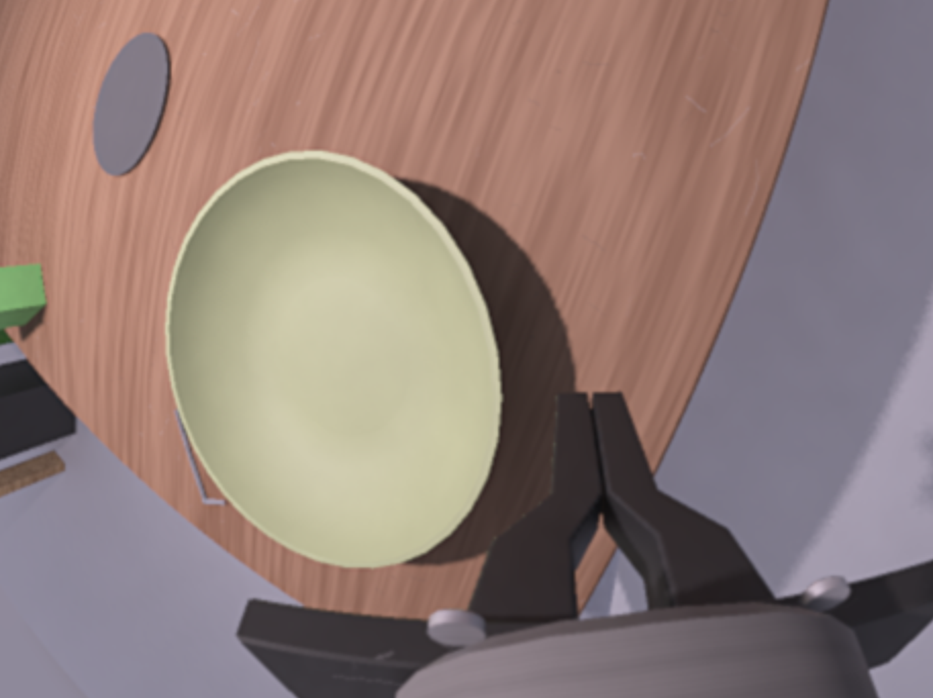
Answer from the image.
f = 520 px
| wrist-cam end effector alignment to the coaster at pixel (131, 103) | Left 29 centimetres; up 7 centimetres. |
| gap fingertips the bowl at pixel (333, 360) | 18 centimetres. |
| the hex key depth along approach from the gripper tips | 13 centimetres. |
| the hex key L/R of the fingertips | Left. |
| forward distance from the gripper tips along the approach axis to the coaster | 23 centimetres. |
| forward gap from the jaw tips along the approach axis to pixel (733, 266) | 10 centimetres. |
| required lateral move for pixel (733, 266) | Right. |
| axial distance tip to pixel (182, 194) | 19 centimetres. |
